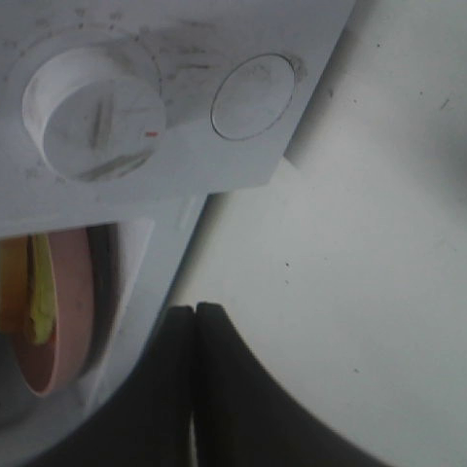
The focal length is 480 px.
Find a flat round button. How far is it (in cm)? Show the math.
Position in the image: (252, 95)
Edge pixels: (217, 133), (288, 62)
Size in pixels = sqrt((288 - 217)**2 + (133 - 62)**2) = 100 px
Real size ~ 3.5 cm
Depth = focal length * real size / size in pixels = 480 * 3.5 / 100 = 16.8 cm
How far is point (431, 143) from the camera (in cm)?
17.0
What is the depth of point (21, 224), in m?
0.164
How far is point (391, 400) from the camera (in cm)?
19.8
